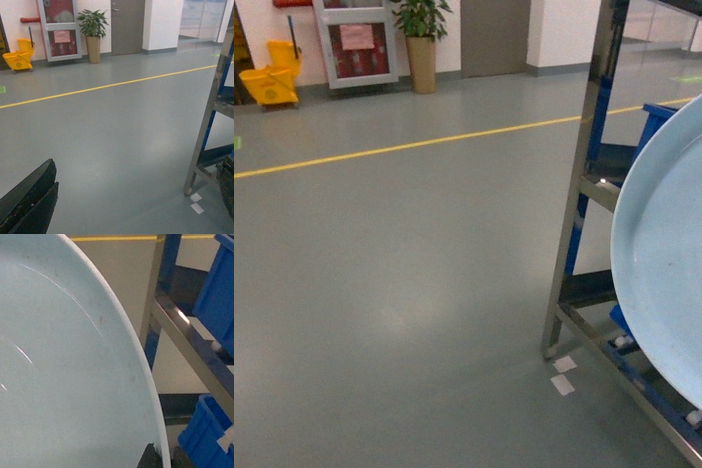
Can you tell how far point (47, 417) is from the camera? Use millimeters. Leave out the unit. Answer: 121
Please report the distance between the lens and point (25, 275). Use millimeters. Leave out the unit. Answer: 125
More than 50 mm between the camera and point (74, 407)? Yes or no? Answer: Yes.
